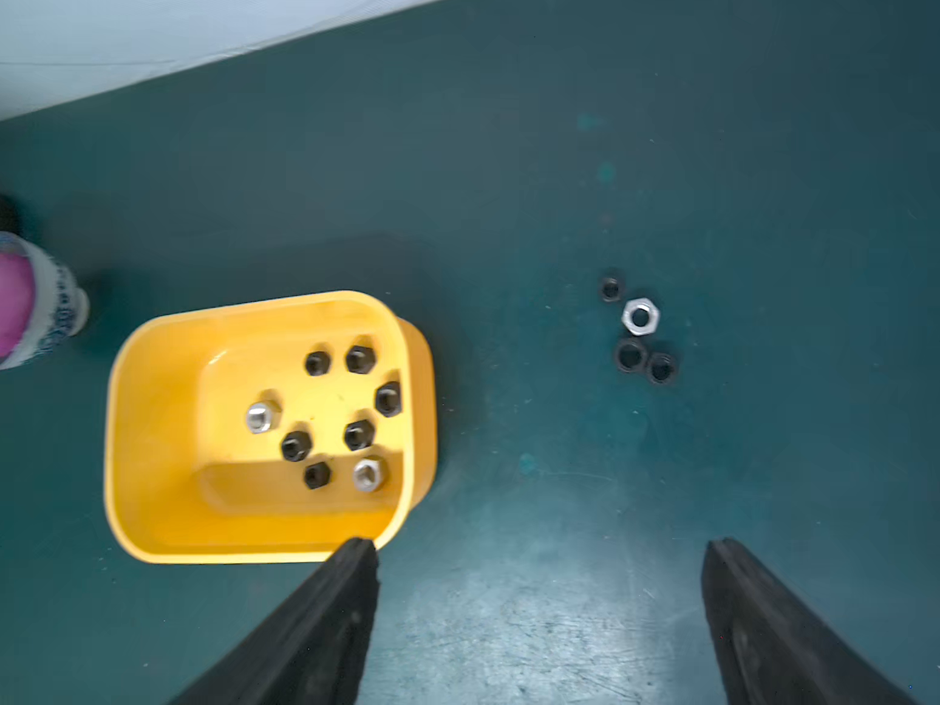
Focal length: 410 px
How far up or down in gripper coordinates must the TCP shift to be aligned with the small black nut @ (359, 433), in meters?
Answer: It's 0.131 meters down.
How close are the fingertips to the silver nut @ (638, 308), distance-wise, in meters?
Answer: Looks like 0.233 meters.
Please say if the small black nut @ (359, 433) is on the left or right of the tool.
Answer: Pretty sure it's left.
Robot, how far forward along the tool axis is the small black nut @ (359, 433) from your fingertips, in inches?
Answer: Roughly 8.0 inches.
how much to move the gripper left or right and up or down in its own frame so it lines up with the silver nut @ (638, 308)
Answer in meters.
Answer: It's 0.081 meters right and 0.031 meters down in the gripper's frame.
